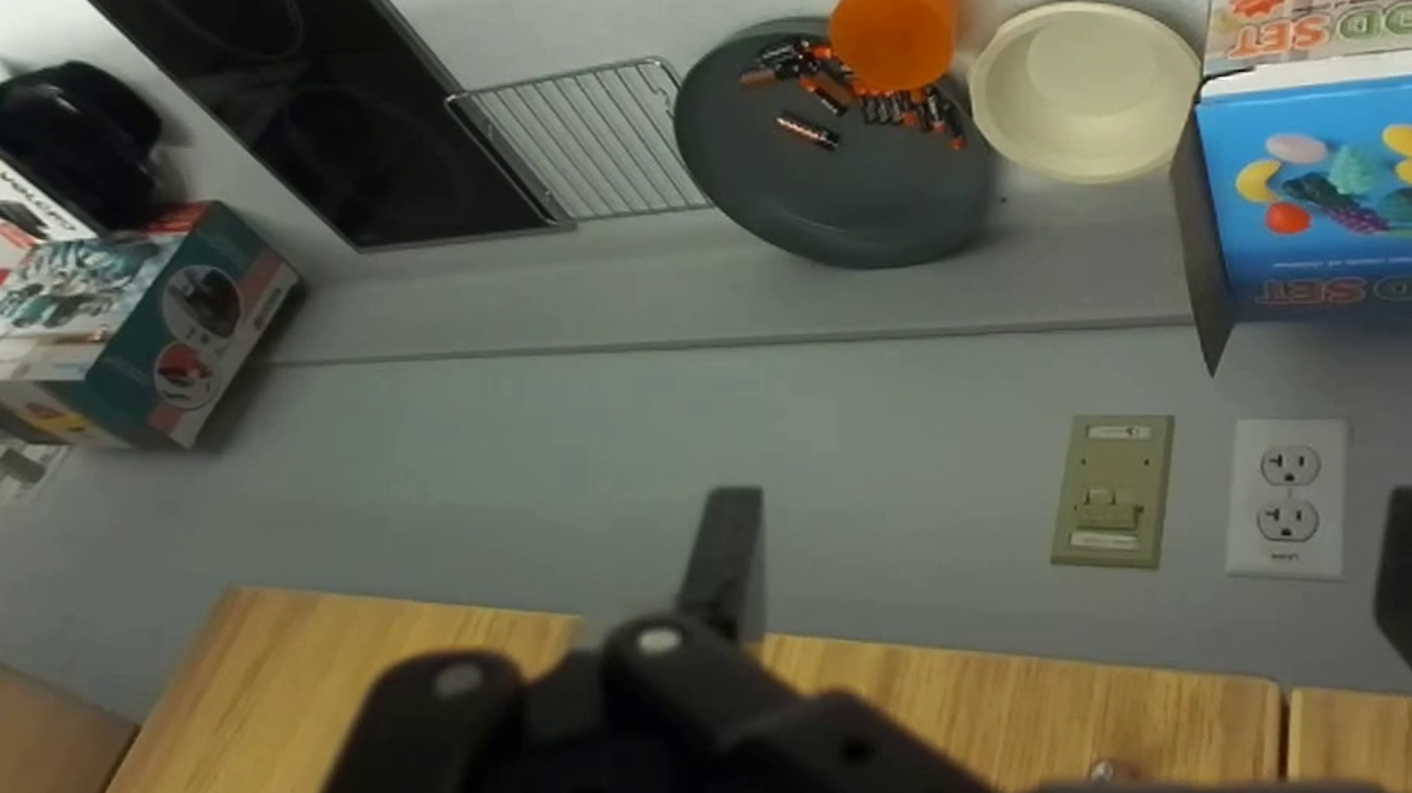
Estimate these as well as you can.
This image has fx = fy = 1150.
Query: What's the camera depth reading for the outlet? Round it.
Result: About 72cm
Query: Depth-wise, which is further back, the tan wall plate or the cabinet?
Result: The tan wall plate
Query: Before I do anything, I need to know how wide the tan wall plate is. Round it.
Result: About 7cm
